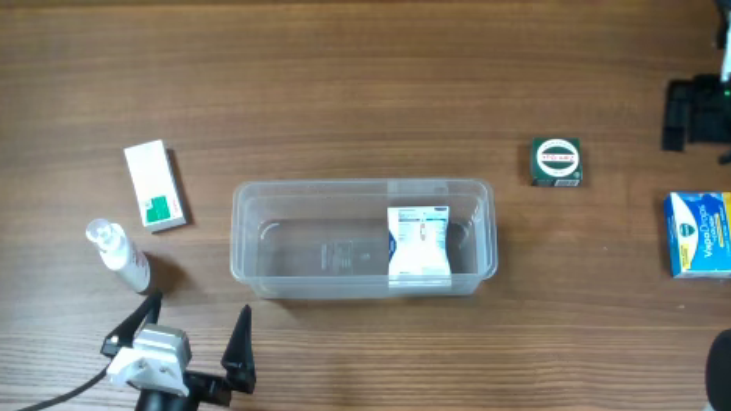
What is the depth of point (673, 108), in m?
0.69
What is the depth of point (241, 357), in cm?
68.9
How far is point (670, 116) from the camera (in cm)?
69.1
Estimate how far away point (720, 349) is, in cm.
53.1
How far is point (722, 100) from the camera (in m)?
0.64
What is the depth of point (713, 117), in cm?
66.3
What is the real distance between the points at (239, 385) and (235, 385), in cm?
0.7
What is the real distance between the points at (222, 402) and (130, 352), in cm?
10.1
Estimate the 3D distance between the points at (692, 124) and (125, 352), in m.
0.58
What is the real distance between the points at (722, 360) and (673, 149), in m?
0.25
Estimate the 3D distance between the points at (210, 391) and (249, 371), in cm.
6.4
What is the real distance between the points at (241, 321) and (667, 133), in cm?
46.0
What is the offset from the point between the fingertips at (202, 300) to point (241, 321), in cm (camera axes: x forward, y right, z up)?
-2.5, 4.6, -2.0
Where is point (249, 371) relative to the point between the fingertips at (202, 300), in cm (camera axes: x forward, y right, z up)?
-1.3, 5.1, -7.2
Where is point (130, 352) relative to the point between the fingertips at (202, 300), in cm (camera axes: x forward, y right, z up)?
-5.5, -5.6, -4.8
